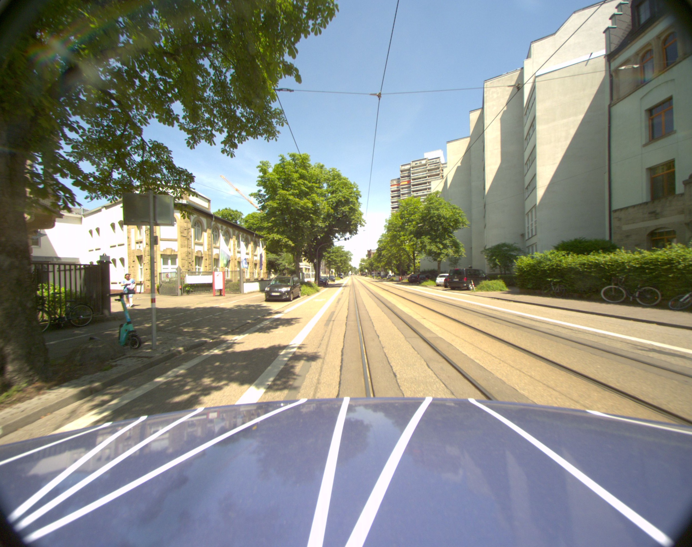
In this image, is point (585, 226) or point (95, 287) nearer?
point (95, 287)

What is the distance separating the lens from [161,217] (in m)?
5.35

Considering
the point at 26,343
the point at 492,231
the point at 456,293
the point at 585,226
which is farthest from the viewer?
the point at 492,231

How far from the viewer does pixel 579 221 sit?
21.4 meters

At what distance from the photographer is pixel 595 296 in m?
11.2

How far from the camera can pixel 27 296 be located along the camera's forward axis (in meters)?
3.48

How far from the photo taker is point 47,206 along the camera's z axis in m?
3.83

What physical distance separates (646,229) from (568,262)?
658 centimetres

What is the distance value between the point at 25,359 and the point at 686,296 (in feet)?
53.7

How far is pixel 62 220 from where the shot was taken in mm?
3857

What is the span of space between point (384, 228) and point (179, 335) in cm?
4215

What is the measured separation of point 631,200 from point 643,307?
10.4 meters

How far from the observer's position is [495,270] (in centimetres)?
3039

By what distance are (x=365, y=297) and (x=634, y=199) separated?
17483 mm

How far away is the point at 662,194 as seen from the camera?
1363 centimetres

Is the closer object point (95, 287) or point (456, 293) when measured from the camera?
point (95, 287)

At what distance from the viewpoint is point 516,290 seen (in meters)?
19.0

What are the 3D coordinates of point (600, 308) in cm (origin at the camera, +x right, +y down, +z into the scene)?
(1006, 126, 968)

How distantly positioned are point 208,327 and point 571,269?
55.5 ft

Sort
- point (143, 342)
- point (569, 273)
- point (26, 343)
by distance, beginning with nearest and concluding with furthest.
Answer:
point (26, 343) < point (143, 342) < point (569, 273)

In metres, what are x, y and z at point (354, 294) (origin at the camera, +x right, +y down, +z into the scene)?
(0.57, 1.47, 19.85)

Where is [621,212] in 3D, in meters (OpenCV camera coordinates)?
(17.47, -4.05, 15.51)
